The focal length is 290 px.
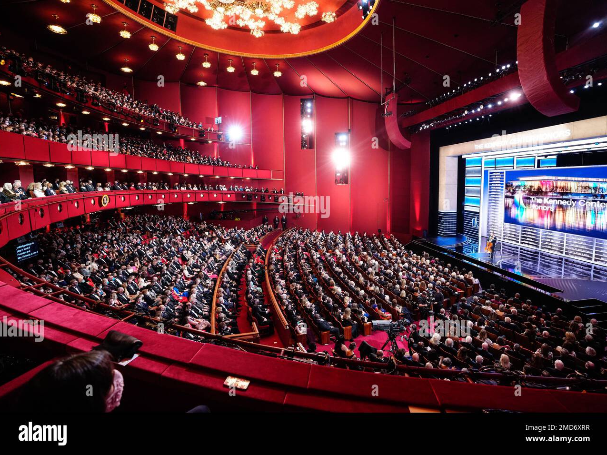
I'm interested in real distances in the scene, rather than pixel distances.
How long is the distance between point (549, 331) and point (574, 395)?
673 centimetres

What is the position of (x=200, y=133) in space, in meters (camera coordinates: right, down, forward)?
(-7.67, -7.01, 21.41)

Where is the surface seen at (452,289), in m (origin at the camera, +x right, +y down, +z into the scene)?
(5.51, 2.28, 10.63)

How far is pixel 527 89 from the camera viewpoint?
7793mm

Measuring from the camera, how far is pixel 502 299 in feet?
31.0

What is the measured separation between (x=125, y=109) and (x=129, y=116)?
0.47 meters

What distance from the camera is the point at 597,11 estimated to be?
9077 millimetres

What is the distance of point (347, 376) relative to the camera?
206cm

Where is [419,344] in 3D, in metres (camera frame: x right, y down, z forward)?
(2.53, 2.56, 6.27)

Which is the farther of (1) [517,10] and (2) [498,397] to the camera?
(1) [517,10]

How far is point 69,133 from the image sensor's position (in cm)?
1326

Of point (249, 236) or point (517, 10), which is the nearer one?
point (517, 10)

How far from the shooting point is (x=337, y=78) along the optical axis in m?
20.4

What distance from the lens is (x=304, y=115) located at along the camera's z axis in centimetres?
2430

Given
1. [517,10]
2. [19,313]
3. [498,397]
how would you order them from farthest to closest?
[517,10], [19,313], [498,397]

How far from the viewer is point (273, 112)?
24.3m

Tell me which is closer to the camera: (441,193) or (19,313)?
(19,313)

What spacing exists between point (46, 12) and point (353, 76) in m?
16.2

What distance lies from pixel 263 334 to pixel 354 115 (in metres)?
21.0

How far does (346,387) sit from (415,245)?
738 inches

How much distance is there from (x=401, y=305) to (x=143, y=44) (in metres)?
18.5

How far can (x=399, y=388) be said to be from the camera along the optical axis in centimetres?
197

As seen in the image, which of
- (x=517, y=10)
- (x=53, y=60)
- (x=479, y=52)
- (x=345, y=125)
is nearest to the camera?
(x=517, y=10)
